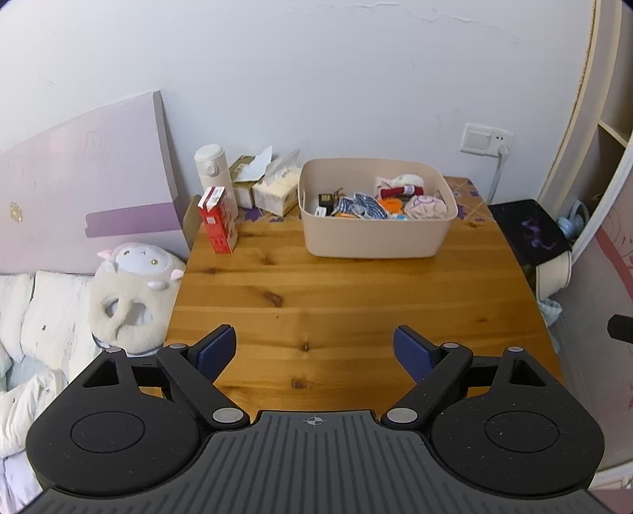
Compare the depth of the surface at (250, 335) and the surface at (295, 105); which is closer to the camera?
the surface at (250, 335)
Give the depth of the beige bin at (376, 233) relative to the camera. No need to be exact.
50 centimeters
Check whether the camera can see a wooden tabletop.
yes
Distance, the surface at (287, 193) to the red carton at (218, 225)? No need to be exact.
18 centimeters
